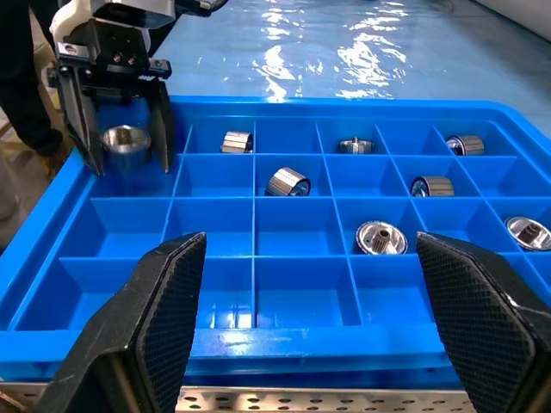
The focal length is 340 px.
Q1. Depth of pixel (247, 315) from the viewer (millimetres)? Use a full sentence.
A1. From the viewpoint of this photo, pixel (247, 315) is 200 millimetres away.

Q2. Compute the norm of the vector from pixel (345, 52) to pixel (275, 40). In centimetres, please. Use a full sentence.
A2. In the real scene, pixel (345, 52) and pixel (275, 40) are separated by 12.0 centimetres, point to point.

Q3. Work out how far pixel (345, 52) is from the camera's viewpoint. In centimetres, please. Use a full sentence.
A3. From where the picture was taken, pixel (345, 52) is about 53.8 centimetres away.

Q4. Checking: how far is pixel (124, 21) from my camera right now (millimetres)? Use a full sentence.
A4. The camera is separated from pixel (124, 21) by 224 millimetres.

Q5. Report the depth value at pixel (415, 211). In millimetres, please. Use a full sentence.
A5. Pixel (415, 211) is at a depth of 228 millimetres.

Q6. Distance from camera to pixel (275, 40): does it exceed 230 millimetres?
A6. yes

